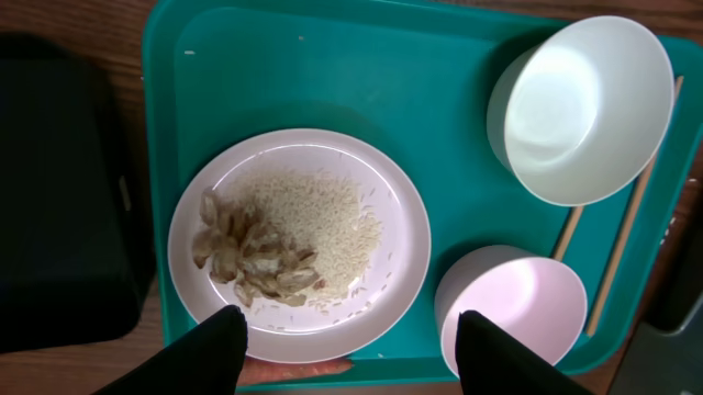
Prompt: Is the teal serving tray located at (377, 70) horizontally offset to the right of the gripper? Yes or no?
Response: yes

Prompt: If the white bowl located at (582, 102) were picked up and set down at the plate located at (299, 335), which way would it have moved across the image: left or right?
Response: left

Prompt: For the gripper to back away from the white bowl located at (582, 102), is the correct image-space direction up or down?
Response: down

